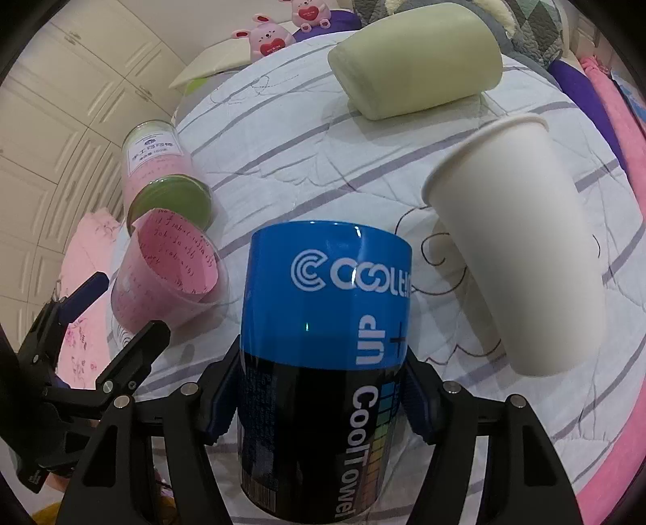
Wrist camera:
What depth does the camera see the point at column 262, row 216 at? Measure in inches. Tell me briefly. 6.3 inches or so.
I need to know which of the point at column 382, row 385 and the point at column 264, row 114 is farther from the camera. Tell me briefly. the point at column 264, row 114
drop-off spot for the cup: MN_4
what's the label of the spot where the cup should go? MN_4
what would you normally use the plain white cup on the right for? holding a drink
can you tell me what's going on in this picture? a black gripper is around a blue and black can above a striped white quilt, with several cups and a pink container lying around it.
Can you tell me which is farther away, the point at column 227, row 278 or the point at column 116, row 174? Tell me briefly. It would be the point at column 116, row 174.
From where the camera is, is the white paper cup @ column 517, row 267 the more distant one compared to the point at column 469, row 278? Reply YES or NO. NO
